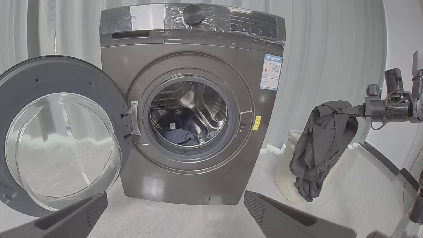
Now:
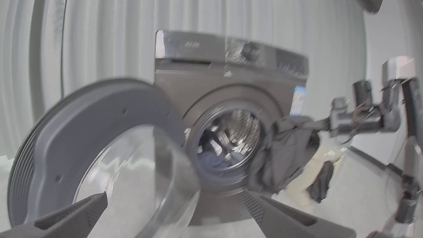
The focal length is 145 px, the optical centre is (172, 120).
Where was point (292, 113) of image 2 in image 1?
[265, 86]
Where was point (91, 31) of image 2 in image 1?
[79, 17]
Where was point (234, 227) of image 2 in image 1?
[203, 211]
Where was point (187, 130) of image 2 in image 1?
[134, 102]
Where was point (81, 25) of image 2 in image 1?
[70, 13]
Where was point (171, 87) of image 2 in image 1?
[115, 60]
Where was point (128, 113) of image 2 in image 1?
[41, 83]
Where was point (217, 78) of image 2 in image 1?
[158, 47]
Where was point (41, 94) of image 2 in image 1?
hidden
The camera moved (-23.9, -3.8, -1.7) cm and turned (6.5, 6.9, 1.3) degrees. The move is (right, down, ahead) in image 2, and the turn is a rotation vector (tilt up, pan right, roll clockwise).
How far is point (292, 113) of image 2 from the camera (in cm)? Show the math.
Match in image 1: (265, 86)
Lens distortion: too large to triangulate
Depth by eye ≈ 48.0 cm
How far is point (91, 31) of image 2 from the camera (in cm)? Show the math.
Match in image 1: (79, 17)
Lens distortion: too large to triangulate
Depth by eye ≈ 80.4 cm
